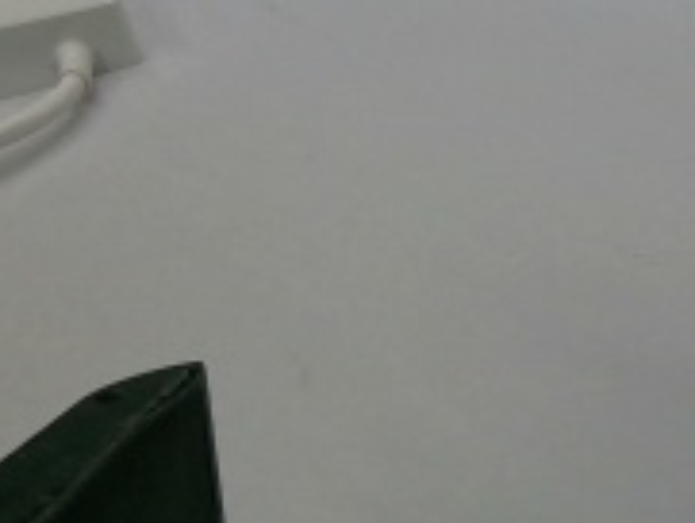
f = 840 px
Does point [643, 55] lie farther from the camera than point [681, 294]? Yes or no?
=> yes
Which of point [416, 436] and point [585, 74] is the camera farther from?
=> point [585, 74]
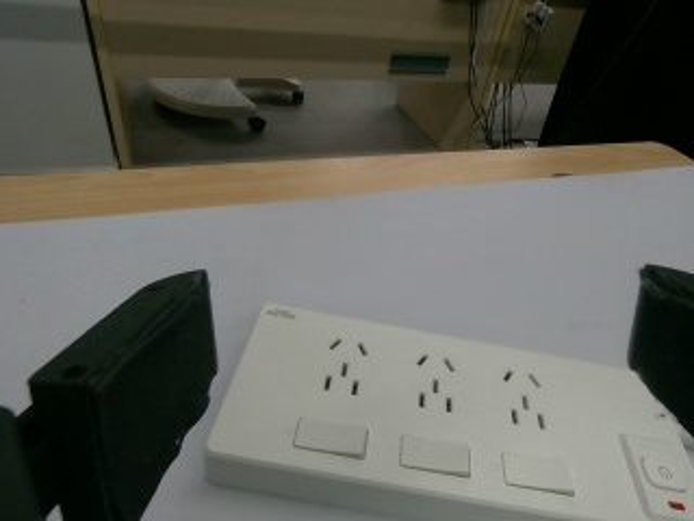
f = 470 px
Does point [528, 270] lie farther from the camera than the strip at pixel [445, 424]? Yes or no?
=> yes
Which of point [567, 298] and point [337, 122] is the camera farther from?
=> point [337, 122]
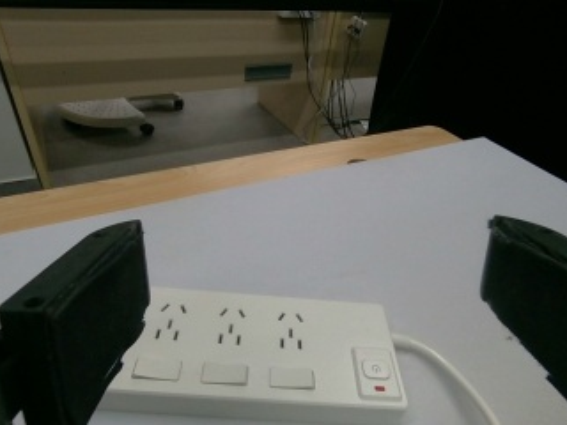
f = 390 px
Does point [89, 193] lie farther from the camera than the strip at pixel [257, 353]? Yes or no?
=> yes
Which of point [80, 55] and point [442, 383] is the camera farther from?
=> point [80, 55]
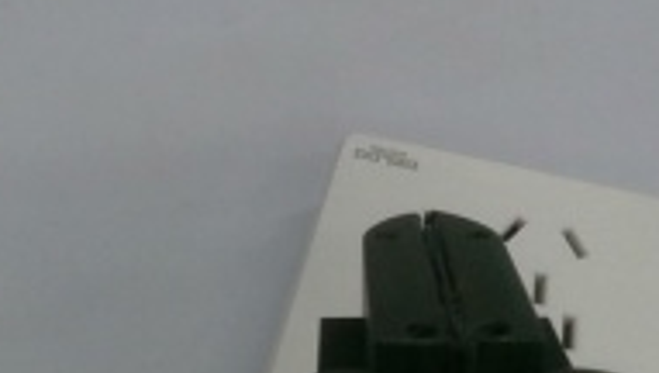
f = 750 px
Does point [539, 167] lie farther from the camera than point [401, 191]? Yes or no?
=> yes
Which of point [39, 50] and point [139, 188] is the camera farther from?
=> point [39, 50]
